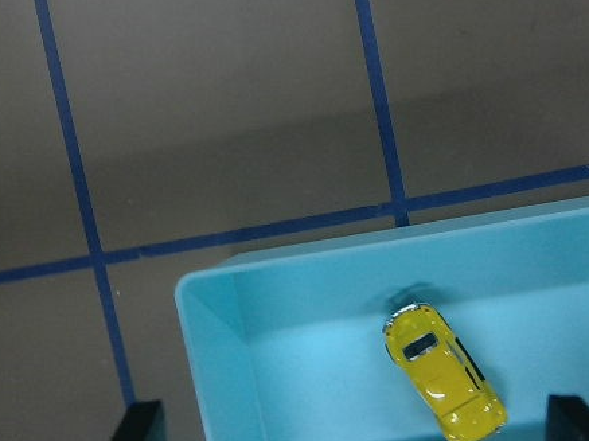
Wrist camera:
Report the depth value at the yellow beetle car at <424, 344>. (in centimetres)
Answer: Around 42.7 centimetres
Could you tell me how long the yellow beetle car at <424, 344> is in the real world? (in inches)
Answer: Around 4.2 inches
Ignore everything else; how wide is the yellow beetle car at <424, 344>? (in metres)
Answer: Around 0.046 metres
